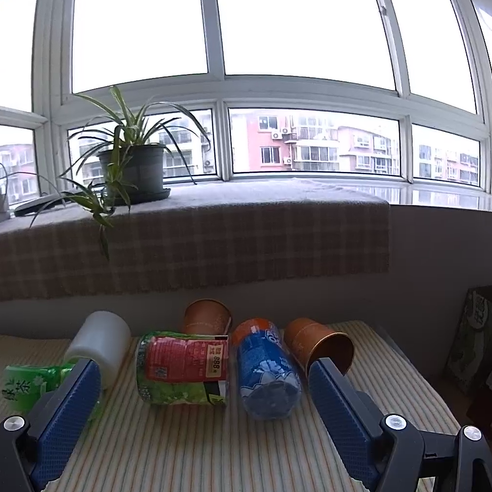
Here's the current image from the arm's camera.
[request] Report the point-to-point distance between the red-labelled bottle located at column 184, row 368 and the blue bottle located at column 267, row 377. Answer in centimetres. Return JSON.
[reply] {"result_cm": 8.2}
[request] Can you estimate how wide the blue bottle located at column 267, row 377 actually is (centimetres)? Return JSON.
[reply] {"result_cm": 6.1}
[request] How far away does the red-labelled bottle located at column 184, row 368 sit from the point where this was shot (centimetres)? Return JSON.
[reply] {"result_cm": 29.1}
